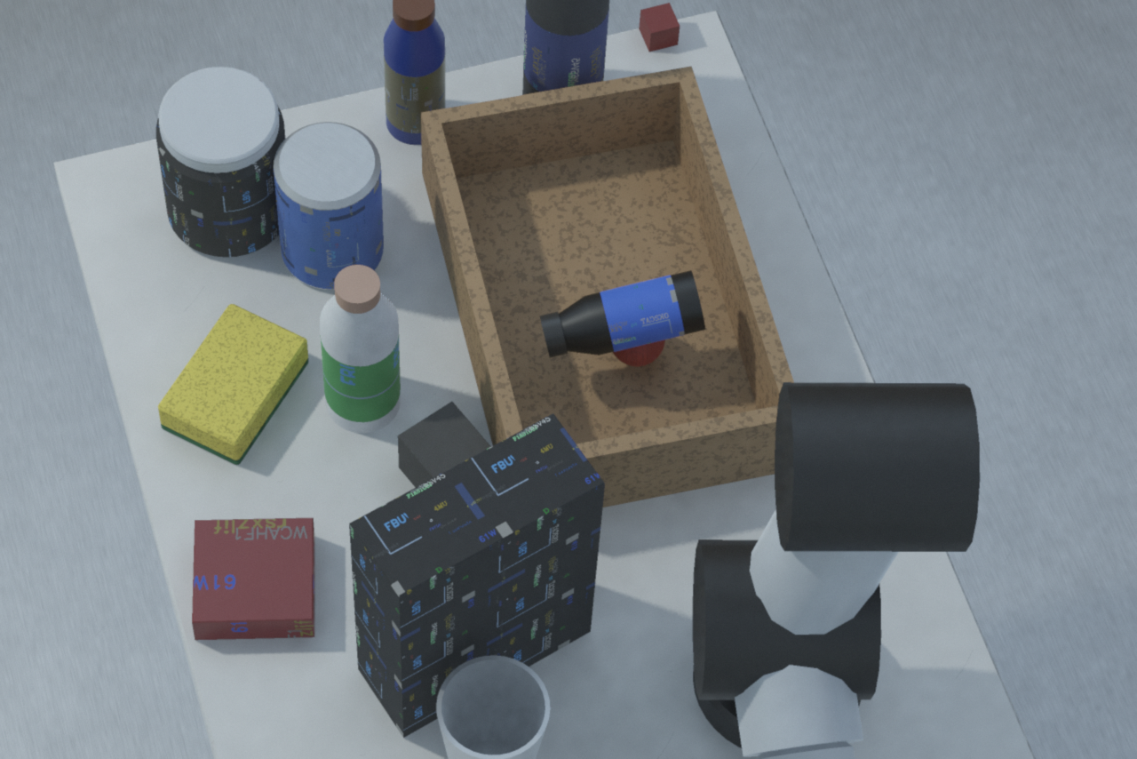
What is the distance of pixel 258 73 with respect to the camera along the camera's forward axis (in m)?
3.14

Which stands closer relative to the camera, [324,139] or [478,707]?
[478,707]

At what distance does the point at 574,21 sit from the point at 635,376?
254mm

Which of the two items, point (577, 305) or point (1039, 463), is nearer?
point (577, 305)

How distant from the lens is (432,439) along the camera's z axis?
77.01 inches

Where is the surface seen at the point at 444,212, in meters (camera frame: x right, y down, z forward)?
(-0.087, -0.117, 2.033)

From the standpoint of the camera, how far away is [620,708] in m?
1.91

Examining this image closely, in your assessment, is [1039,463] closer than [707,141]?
No

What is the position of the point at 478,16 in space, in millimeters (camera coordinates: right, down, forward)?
(-100, -401, 3187)

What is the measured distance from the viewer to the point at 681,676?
6.308ft

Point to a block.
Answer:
(659, 27)

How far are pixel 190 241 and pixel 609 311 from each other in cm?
31.9

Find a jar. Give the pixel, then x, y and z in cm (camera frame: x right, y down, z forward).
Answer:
(220, 161), at (-23.8, -14.9, 197.9)

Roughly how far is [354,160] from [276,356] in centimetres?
14.7

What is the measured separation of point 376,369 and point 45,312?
3.639 ft

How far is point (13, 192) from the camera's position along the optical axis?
3.04m

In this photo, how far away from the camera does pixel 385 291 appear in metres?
2.07

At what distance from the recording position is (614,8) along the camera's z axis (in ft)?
10.50

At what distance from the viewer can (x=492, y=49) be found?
3.16 m
